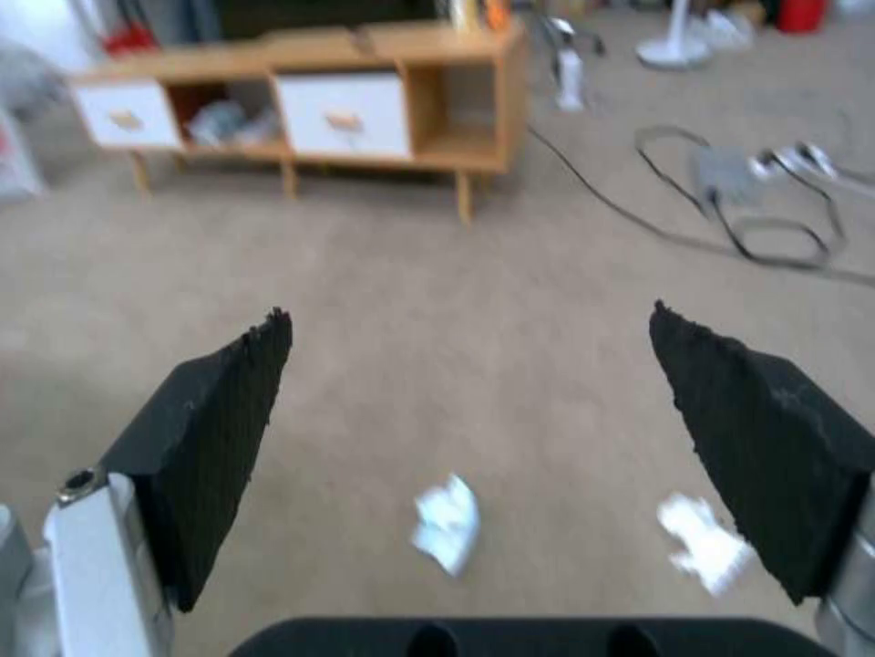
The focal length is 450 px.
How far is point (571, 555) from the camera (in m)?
0.696
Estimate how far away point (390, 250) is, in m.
1.364
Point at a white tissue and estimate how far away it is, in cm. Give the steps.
Position in the image: (445, 535)
Opposite edges: (419, 497), (474, 541)
Apparent size = √((474 - 419)² + (541 - 497)²) = 70 px
Actual size ≈ 12.0 cm
Distance = focal length × actual size / apparent size = 450 × 12.0 / 70 = 77.1 cm
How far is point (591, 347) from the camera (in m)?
0.991
